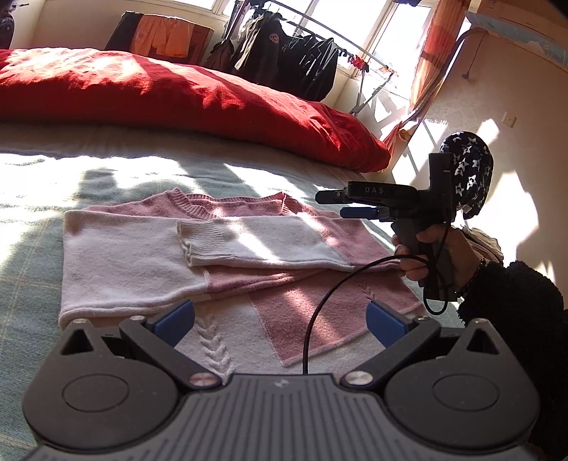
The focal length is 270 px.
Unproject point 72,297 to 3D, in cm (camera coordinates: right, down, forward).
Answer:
(-16.7, 4.6, 16.0)

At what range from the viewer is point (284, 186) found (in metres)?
0.537

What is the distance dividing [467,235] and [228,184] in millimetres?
1146

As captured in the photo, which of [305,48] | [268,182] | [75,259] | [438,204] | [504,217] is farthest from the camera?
[305,48]

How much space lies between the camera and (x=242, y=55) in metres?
1.307

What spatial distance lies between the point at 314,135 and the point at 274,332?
0.662 metres

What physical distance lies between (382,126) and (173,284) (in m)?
2.358

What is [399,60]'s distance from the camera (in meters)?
1.901

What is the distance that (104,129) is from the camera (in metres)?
0.439

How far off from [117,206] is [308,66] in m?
1.894

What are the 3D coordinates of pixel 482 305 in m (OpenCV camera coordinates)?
(0.251, 0.083, 0.252)

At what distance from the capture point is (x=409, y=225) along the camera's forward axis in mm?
303

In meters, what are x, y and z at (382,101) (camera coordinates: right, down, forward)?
(0.936, -1.274, 2.073)

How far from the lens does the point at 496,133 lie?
117.1 centimetres

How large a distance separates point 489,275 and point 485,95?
1.769m

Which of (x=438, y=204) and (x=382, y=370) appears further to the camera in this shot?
(x=438, y=204)

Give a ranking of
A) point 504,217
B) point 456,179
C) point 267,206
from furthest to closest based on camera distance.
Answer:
1. point 504,217
2. point 456,179
3. point 267,206

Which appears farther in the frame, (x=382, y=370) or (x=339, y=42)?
(x=339, y=42)

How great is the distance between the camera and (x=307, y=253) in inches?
13.43

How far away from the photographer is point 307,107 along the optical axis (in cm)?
87.8

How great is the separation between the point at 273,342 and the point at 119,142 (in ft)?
1.539

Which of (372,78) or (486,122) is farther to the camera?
(372,78)

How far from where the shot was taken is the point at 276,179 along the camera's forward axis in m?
0.549
